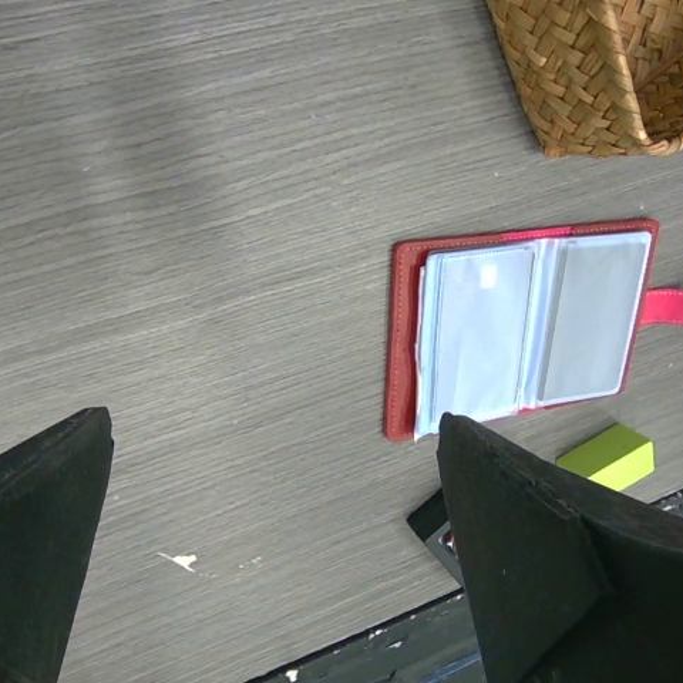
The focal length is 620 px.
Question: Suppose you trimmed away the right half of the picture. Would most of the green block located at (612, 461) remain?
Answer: no

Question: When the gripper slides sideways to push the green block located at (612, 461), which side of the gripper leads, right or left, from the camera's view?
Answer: right

